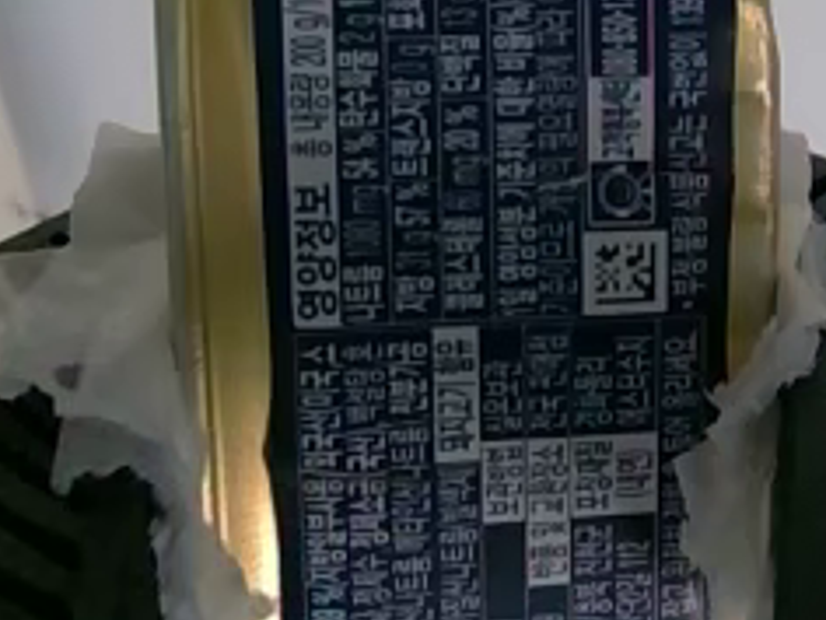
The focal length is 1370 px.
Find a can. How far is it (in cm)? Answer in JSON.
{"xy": [474, 75], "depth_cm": 10.1}
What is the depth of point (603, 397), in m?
0.10
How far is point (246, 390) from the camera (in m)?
0.10
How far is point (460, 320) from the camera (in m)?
0.10
